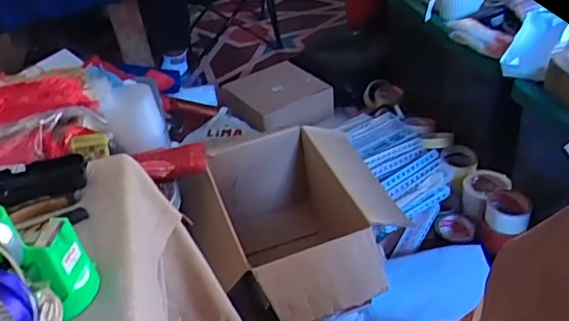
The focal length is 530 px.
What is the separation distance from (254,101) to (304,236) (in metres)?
0.547

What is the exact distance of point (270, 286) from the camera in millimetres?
818

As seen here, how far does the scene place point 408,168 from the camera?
4.104ft

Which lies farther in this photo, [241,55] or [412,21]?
[241,55]

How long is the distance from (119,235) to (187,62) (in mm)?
1483

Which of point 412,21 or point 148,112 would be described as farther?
point 412,21

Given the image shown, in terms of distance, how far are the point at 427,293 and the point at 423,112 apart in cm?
54.7

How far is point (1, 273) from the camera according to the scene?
373 millimetres

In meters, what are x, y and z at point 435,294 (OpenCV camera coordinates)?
(0.306, 0.270, 1.078)

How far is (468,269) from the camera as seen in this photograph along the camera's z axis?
109.8 cm

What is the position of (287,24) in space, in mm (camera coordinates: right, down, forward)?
(13, -543, 2132)

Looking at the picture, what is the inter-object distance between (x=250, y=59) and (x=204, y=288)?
1.469m

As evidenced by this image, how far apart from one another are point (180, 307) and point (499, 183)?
79.9 centimetres

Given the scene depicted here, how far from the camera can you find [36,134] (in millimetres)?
924

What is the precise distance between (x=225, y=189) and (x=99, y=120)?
28.3 cm

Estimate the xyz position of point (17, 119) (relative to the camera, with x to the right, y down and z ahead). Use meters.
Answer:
(-0.499, -0.077, 0.996)

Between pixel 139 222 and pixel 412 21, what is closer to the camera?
pixel 139 222

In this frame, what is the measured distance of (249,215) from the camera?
113.5 cm

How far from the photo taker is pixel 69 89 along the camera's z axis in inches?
41.22

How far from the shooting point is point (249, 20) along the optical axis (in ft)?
7.333

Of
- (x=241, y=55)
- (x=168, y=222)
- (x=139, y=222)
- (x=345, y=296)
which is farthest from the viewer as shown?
(x=241, y=55)

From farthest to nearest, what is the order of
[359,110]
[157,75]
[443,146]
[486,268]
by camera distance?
[359,110]
[157,75]
[443,146]
[486,268]

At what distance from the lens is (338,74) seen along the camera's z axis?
1616mm
